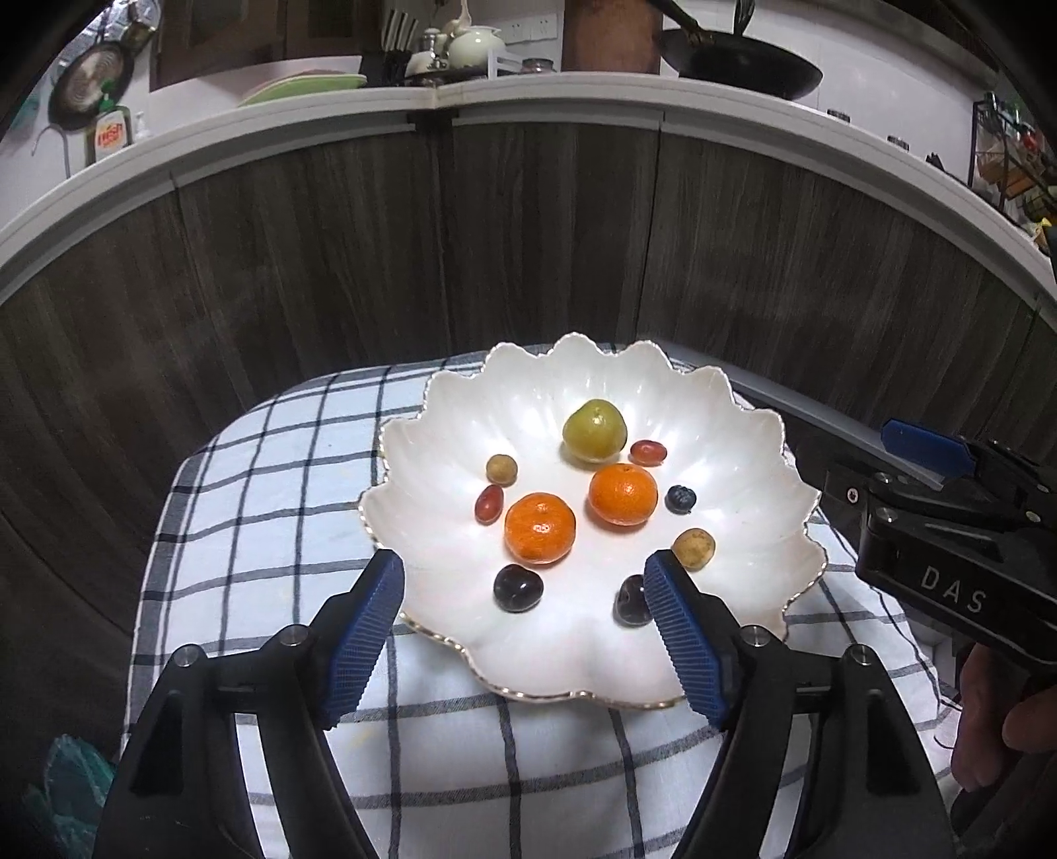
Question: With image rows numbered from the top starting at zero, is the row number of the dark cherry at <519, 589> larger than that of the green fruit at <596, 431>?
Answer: yes

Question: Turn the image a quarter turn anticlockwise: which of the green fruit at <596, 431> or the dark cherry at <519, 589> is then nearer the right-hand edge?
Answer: the dark cherry

